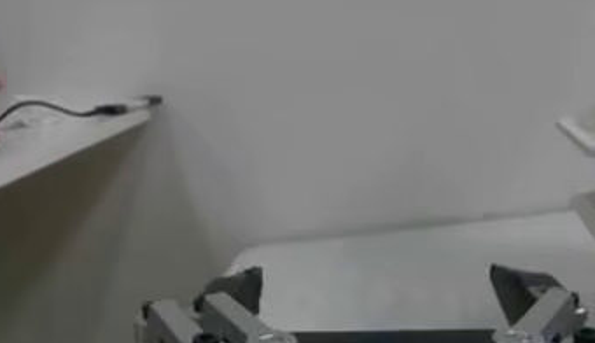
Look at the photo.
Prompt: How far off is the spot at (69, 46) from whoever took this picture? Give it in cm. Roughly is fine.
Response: 77cm.

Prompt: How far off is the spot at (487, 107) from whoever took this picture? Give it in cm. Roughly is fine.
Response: 69cm.

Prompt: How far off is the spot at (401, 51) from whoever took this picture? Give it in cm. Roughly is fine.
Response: 69cm.

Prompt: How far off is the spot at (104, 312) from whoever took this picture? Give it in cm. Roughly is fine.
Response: 88cm.

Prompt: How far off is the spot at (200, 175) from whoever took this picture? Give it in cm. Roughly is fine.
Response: 79cm.

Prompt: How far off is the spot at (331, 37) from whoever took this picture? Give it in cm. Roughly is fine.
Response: 70cm.

